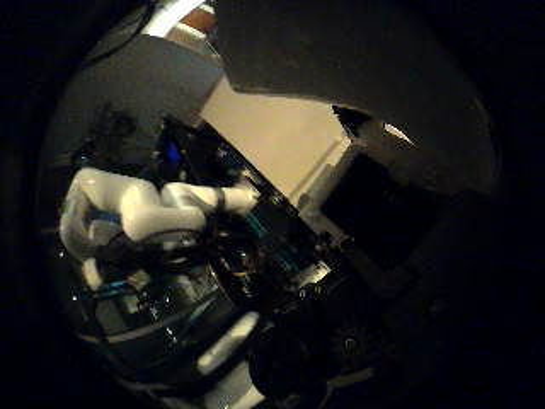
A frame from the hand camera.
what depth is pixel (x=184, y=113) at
Approximately 1.446 m.

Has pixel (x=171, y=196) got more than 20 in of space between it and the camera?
No.

